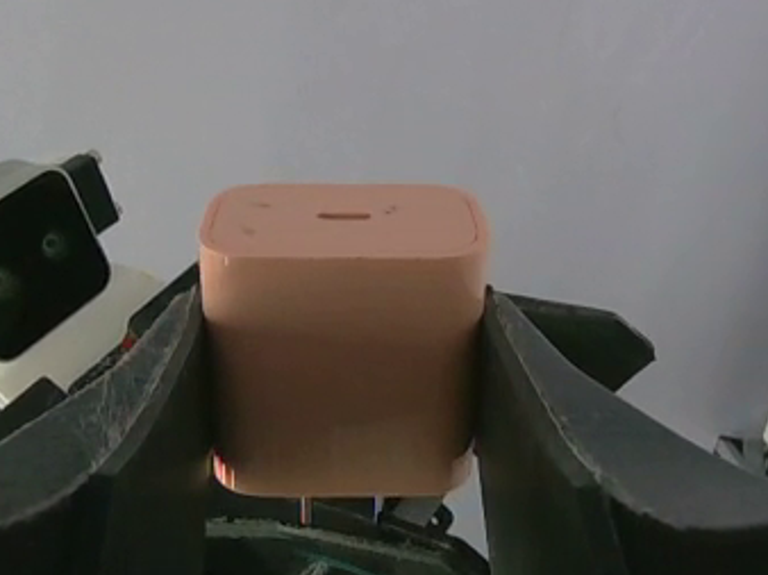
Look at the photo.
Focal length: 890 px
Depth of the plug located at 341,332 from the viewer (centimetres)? 12.2 centimetres.
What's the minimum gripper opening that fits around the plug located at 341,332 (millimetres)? 36 millimetres.
